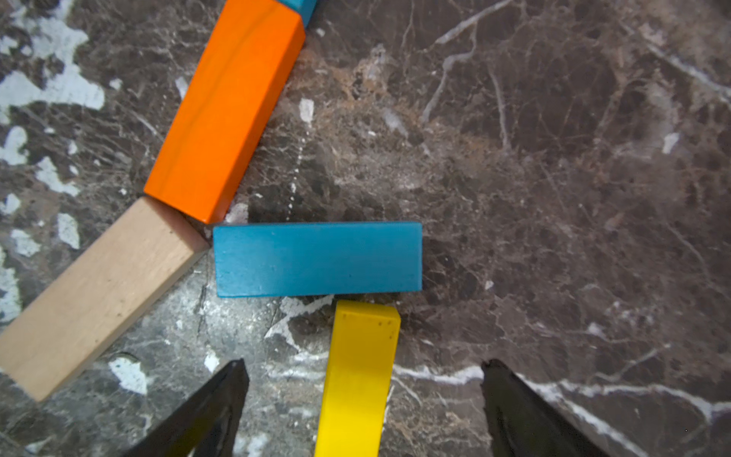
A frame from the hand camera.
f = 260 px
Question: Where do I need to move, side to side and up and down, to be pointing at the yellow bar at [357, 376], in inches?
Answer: left 0.1 / down 0.8

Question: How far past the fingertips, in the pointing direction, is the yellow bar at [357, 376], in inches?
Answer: 0.5

